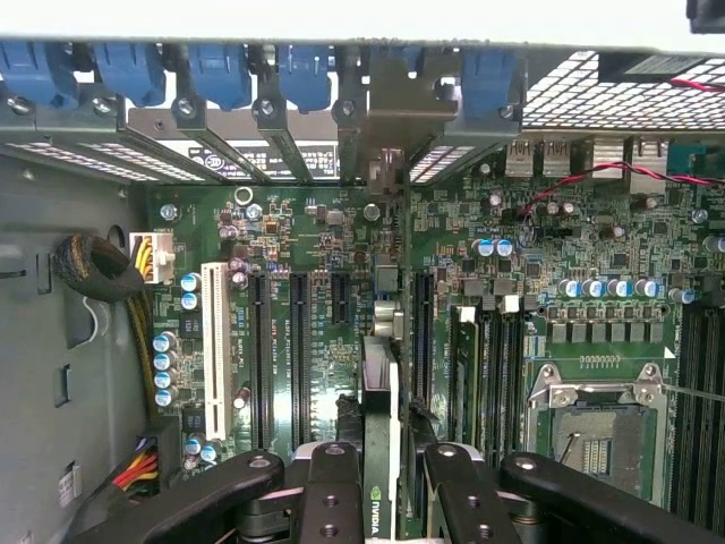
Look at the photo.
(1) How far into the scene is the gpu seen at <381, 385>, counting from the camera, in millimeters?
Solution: ~130mm
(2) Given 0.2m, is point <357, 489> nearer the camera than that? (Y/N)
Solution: Y
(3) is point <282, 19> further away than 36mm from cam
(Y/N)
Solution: Y
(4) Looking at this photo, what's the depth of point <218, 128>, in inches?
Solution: ~4.7in
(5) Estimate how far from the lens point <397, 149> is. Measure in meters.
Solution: ~0.143m
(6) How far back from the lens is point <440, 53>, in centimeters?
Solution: ~10.3cm
